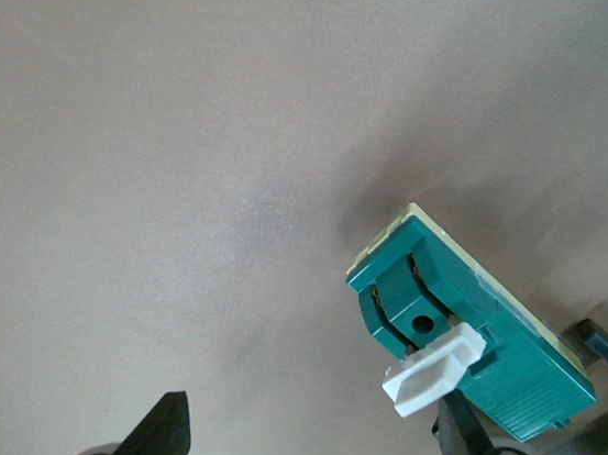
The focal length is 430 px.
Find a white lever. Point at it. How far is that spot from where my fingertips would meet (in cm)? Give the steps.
Where the fingertips would meet: pixel (314, 397), depth ~ 16.4 cm
White lever: pixel (419, 380), depth ~ 15.9 cm
Ahead = object depth - fingertip depth = 15.9 - 16.4 = -0.5 cm
Right of the fingertips ~ 4.0 cm
Down from the fingertips ~ -0.8 cm
Total distance = sqrt(ahead**2 + right**2 + down**2) = sqrt((-0.5)**2 + 4.0**2 + (-0.8)**2) = 4.1 cm
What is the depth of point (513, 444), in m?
0.24
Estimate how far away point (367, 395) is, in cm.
24.8
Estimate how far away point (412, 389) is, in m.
0.16
